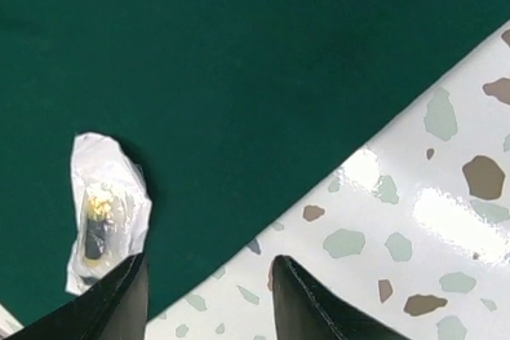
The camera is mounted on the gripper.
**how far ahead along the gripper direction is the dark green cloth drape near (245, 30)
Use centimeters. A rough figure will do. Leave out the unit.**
12

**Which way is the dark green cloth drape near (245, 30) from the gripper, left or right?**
right

